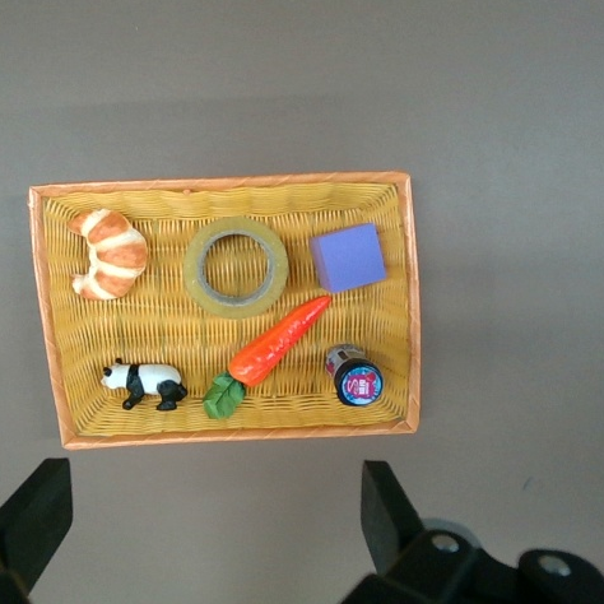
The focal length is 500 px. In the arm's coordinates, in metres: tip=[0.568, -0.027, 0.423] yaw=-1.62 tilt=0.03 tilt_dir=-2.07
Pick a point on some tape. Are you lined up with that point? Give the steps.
Tape: pixel (233, 307)
Going straight down, the gripper lands at: (231, 321)
Offset right in the picture: about 0.004 m
Offset up in the picture: about 0.021 m
Picture right, in the arm's axes = (cos(yaw), sin(yaw)) = (cos(-1.62), sin(-1.62)) = (-0.049, -0.999)
Picture up, in the arm's axes = (-sin(yaw), cos(yaw)) = (0.999, -0.049)
Move = offset right * picture right + offset up * picture up = 0.004 * (-0.049, -0.999) + 0.021 * (0.999, -0.049) = (0.021, -0.005) m
Goal = tip + move = (0.568, -0.027) + (0.021, -0.005) = (0.589, -0.032) m
Length of the move = sqrt(0.021^2 + (-0.005)^2) = 0.022 m
Lined up (within 0.02 m)? 0.022 >= 0.02, so no
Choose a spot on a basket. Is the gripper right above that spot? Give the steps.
Basket: pixel (151, 326)
Going straight down, the gripper lands at: (231, 321)
Offset right in the picture: about -0.094 m
Offset up in the picture: about -0.005 m
Picture right, in the arm's axes = (cos(yaw), sin(yaw)) = (cos(-1.62), sin(-1.62)) = (-0.049, -0.999)
Picture up, in the arm's axes = (-sin(yaw), cos(yaw)) = (0.999, -0.049)
Move = offset right * picture right + offset up * picture up = -0.094 * (-0.049, -0.999) + (-0.005) * (0.999, -0.049) = (0.000, 0.094) m
Goal = tip + move = (0.568, -0.027) + (0.000, 0.094) = (0.568, 0.067) m
Length of the move = sqrt(0.000^2 + 0.094^2) = 0.094 m
Lined up (within 0.02 m)? 0.094 >= 0.02, so no
